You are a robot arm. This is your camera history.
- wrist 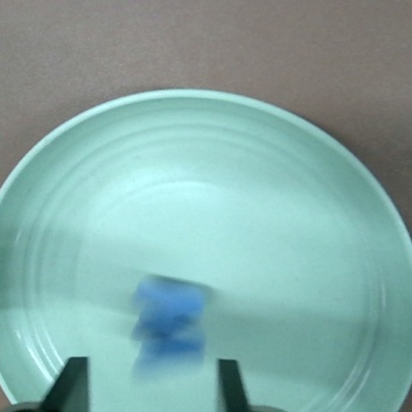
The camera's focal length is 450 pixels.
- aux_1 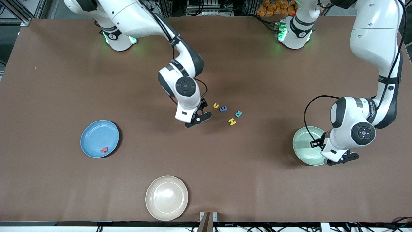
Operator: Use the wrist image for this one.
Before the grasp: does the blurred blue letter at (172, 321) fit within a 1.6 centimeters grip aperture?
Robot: No.
